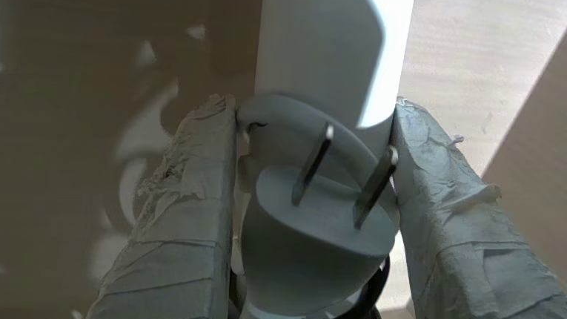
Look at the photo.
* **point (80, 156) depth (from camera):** 16.6cm
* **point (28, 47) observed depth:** 13.8cm
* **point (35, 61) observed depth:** 14.1cm
